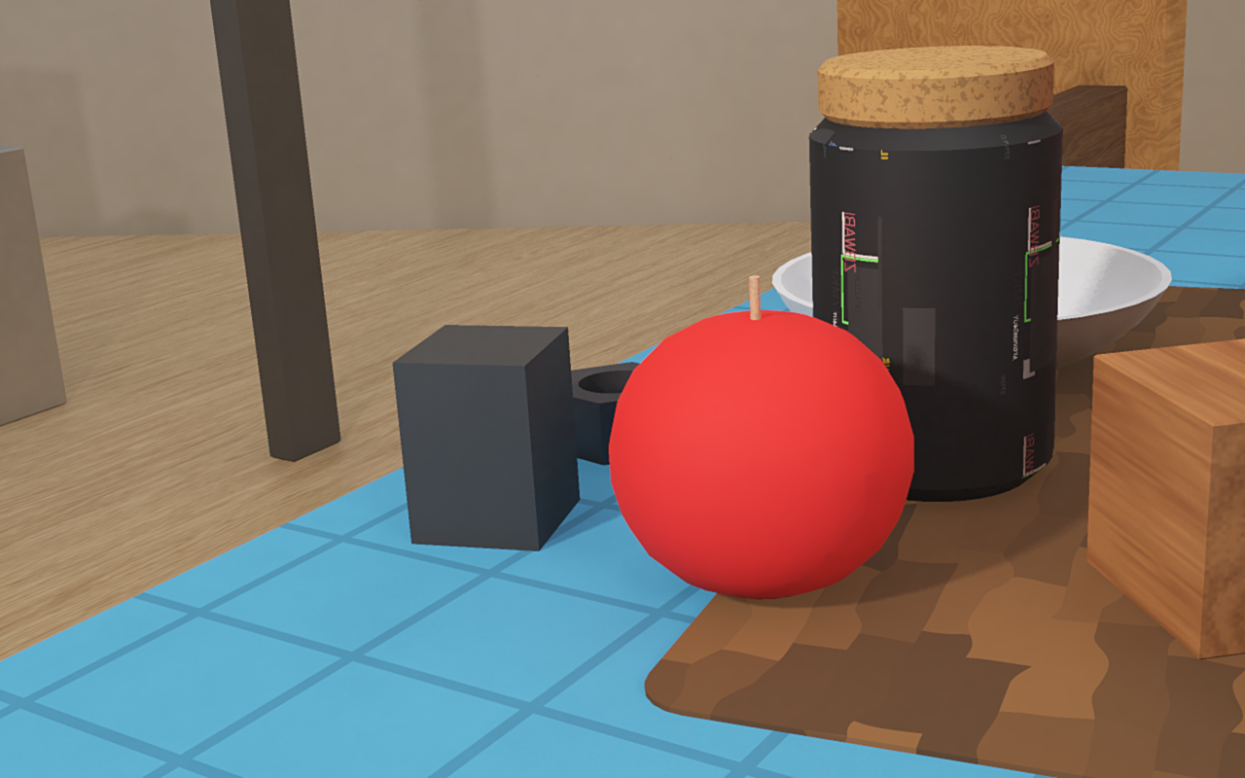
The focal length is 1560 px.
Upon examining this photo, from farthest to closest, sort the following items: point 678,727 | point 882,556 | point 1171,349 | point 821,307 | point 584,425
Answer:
1. point 584,425
2. point 821,307
3. point 882,556
4. point 1171,349
5. point 678,727

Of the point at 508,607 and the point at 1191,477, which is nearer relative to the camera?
the point at 1191,477

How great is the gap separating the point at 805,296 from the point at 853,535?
0.237m

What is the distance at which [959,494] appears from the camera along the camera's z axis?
43.3 centimetres

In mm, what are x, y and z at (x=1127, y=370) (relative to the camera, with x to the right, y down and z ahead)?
(117, -4, 363)

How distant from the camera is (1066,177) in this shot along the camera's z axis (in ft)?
2.949

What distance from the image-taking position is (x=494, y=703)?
34.4 centimetres

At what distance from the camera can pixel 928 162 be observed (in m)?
0.403

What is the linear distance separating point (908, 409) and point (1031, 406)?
0.115 ft

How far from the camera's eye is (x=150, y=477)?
2417 millimetres

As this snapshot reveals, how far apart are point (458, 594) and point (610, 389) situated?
130 mm

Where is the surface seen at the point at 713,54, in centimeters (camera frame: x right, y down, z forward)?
(22.7, -83.3, 389.7)

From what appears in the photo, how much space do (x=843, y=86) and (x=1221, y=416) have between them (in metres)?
0.139

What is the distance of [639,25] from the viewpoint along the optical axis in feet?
12.817

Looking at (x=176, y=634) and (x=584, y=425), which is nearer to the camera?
(x=176, y=634)

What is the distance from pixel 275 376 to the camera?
7.897ft

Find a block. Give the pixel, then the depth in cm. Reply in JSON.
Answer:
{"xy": [487, 436], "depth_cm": 41.7}

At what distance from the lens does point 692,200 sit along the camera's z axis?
4019mm
